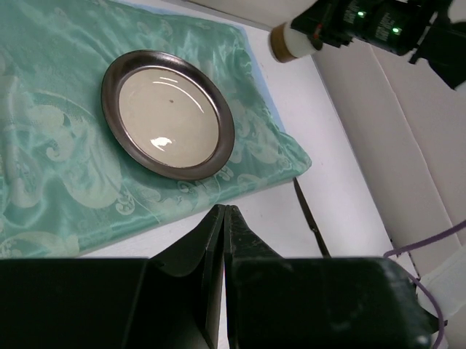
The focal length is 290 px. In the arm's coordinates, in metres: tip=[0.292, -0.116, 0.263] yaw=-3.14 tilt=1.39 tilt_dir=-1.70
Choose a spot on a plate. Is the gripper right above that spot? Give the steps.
Plate: at (167, 114)
Going straight down, the gripper lands at: (105, 269)
Offset right in the image ~ 0.045 m
Offset up in the image ~ 0.241 m
Image right, in the arm's axes = (cos(yaw), sin(yaw)) = (cos(-3.14), sin(-3.14)) = (-1.000, -0.002)
Image up, in the arm's axes = (-sin(yaw), cos(yaw)) = (0.002, -1.000)
Move = offset right * image right + offset up * image up = 0.045 * (-1.000, -0.002) + 0.241 * (0.002, -1.000) = (-0.045, -0.241) m
Target = tip + move = (0.292, -0.116) + (-0.045, -0.241) = (0.247, -0.357) m
Distance to move = sqrt((-0.045)**2 + (-0.241)**2) = 0.245 m
Lined up (within 0.02 m)? 0.245 >= 0.02, so no
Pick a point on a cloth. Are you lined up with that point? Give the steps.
Cloth: at (75, 194)
Going straight down, the gripper lands at: (105, 269)
Offset right in the image ~ -0.051 m
Offset up in the image ~ 0.081 m
Image right, in the arm's axes = (cos(yaw), sin(yaw)) = (cos(-3.14), sin(-3.14)) = (-1.000, -0.002)
Image up, in the arm's axes = (-sin(yaw), cos(yaw)) = (0.002, -1.000)
Move = offset right * image right + offset up * image up = -0.051 * (-1.000, -0.002) + 0.081 * (0.002, -1.000) = (0.051, -0.081) m
Target = tip + move = (0.292, -0.116) + (0.051, -0.081) = (0.343, -0.197) m
Distance to move = sqrt(0.051**2 + (-0.081)**2) = 0.096 m
Lined up (within 0.02 m)? 0.096 >= 0.02, so no
